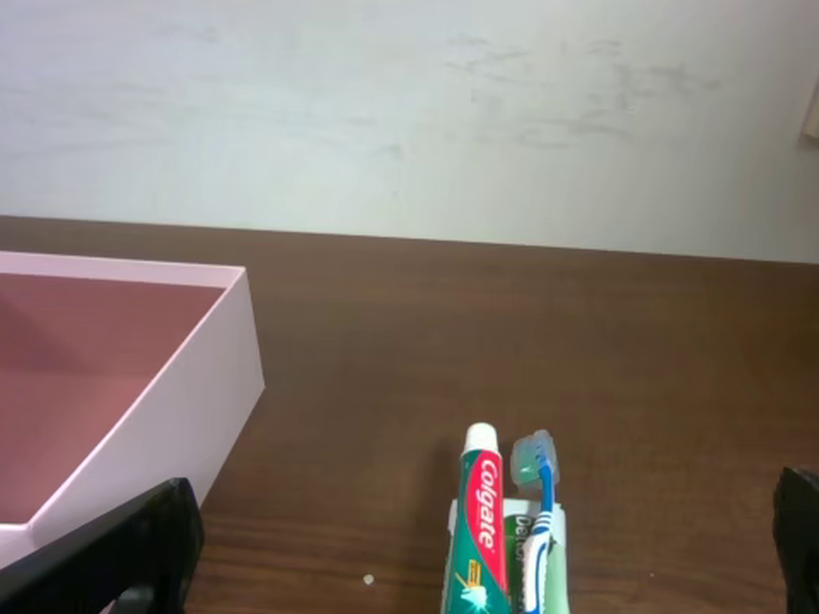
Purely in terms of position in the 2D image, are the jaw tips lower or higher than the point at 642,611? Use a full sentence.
The jaw tips are higher in the 2D image.
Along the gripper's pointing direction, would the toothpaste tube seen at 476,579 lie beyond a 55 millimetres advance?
yep
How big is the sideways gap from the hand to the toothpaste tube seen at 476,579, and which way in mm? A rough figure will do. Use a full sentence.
Laterally, the toothpaste tube seen at 476,579 lies away from the gripper tips by 4 millimetres to the right.
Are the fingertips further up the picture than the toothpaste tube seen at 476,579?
Yep.
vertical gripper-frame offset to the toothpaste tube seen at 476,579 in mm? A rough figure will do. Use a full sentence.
In the wrist camera image, the vertical offset of the toothpaste tube seen at 476,579 from the gripper's pointing line is 117 millimetres down.
